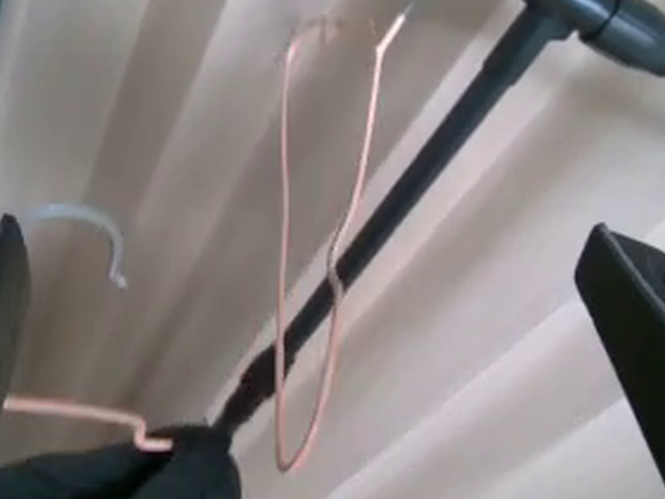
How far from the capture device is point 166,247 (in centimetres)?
83.8

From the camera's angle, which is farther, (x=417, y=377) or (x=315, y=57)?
(x=417, y=377)

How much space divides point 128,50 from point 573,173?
43.0cm

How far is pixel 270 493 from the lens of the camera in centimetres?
112.5

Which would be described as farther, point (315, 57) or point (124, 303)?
point (124, 303)

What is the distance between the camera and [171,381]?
997mm

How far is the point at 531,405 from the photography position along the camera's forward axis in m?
0.906

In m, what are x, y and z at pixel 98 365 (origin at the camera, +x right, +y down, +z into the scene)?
(-0.318, 0.157, 1.003)

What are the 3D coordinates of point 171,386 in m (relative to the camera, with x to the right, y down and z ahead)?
(-0.217, 0.184, 1.002)

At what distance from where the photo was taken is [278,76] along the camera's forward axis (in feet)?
2.256

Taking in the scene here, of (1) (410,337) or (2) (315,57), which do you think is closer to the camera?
(2) (315,57)

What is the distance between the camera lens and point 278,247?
803 millimetres

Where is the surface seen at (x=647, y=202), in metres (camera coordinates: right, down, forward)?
(0.275, -0.041, 0.712)

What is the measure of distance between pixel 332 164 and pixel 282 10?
0.490ft

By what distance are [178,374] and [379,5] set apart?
559mm

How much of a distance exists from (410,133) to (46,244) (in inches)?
18.33

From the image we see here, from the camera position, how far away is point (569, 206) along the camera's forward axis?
0.733 metres

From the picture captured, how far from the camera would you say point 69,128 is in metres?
0.800

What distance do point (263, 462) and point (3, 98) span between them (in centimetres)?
60.8

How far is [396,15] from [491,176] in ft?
0.616

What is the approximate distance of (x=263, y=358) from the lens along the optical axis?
2.059ft
